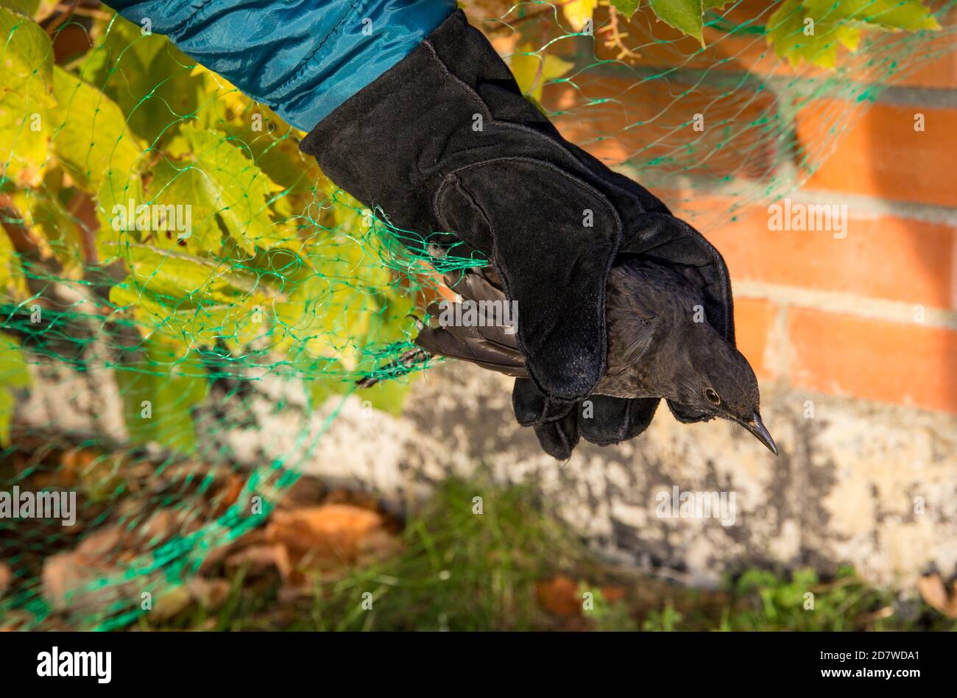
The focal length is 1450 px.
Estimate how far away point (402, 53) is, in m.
0.753
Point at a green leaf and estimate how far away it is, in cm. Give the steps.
Position in the image: (216, 193)
Opposite edges: (168, 149), (273, 246)
Apparent span = √((273 − 168)² + (246 − 149)²) = 143 px
Physical span ≈ 8.5 cm
Distance = focal length × physical span ÷ apparent span = 1450 × 8.5 ÷ 143 = 86.2 cm
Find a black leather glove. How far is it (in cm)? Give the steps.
Position in the image: (511, 213)
Opposite edges: (392, 68), (657, 401)
Apparent span = √((657 − 392)² + (401 − 68)²) = 426 px
Physical span ≈ 22.2 cm
Distance = focal length × physical span ÷ apparent span = 1450 × 22.2 ÷ 426 = 75.6 cm
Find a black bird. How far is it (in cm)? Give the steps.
Position in the image: (634, 343)
Opposite edges: (428, 308), (749, 366)
Apparent span = √((749 − 428)² + (366 − 308)²) = 326 px
Physical span ≈ 16.8 cm
Distance = focal length × physical span ÷ apparent span = 1450 × 16.8 ÷ 326 = 74.7 cm
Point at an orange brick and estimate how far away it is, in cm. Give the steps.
Position in the image: (757, 335)
Opposite edges: (749, 298), (768, 379)
Apparent span = √((768 − 749)² + (379 − 298)²) = 83 px
Physical span ≈ 6.4 cm
Distance = focal length × physical span ÷ apparent span = 1450 × 6.4 ÷ 83 = 111.8 cm
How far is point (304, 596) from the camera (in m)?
1.276
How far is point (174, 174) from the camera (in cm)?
87.2
